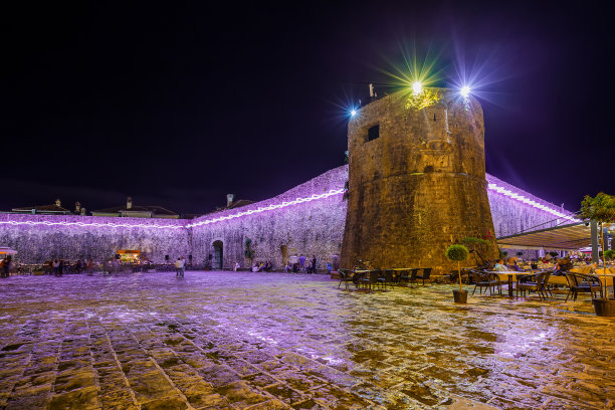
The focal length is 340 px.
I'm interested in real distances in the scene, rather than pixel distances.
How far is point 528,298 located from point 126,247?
2905cm

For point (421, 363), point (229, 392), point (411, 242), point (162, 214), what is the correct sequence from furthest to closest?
1. point (162, 214)
2. point (411, 242)
3. point (421, 363)
4. point (229, 392)

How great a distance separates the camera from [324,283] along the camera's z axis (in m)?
12.0

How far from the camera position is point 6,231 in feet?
83.7

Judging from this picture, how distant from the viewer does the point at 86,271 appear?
2381 centimetres

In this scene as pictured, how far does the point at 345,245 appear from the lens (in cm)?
1541

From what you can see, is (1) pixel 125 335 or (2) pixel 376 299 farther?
(2) pixel 376 299

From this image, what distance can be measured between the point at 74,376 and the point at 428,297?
22.8ft

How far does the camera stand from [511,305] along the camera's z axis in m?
6.59

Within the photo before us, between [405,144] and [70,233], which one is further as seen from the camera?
[70,233]

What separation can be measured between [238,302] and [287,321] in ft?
7.24

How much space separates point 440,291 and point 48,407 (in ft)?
29.2

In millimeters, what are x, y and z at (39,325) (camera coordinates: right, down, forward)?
(-3529, 1583, 4504)

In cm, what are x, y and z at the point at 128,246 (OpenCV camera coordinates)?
(-1506, 350, 2869)

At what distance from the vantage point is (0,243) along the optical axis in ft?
83.1

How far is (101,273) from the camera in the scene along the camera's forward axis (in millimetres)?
21422

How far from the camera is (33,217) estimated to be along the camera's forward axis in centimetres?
2600

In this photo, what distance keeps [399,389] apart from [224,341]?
2.01 m

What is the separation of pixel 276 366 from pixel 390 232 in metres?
11.1

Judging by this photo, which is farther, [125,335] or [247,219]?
[247,219]

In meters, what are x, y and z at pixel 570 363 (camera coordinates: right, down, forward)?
(2.27, 1.37, 2.95)

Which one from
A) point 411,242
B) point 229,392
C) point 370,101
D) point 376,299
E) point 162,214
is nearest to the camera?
point 229,392

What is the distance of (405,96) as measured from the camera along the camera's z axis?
45.8 ft
